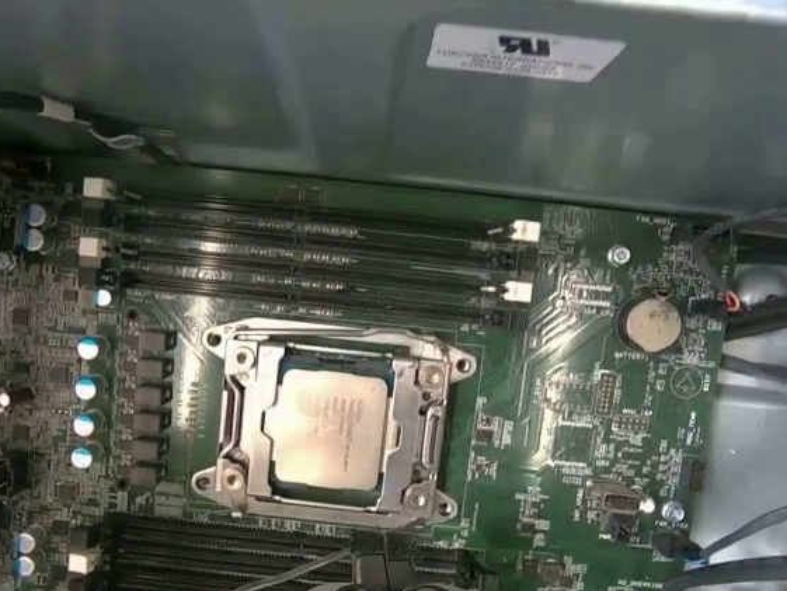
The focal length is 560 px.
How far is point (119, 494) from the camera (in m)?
0.218
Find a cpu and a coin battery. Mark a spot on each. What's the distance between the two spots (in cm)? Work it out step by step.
Cpu: at (330, 428), depth ≈ 20.6 cm
Coin battery: at (648, 323), depth ≈ 20.3 cm
Offset in the image plane ≈ 12.3 cm
Depth offset = 20.6 − 20.3 = 0.3 cm
Straight-line distance = √(offset in the image plane² + depth offset²) = √(12.3² + 0.3²) = 12.3 cm
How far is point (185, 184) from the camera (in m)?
0.207
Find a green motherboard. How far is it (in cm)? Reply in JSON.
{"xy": [575, 407], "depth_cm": 21.2}
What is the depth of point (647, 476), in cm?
21.5
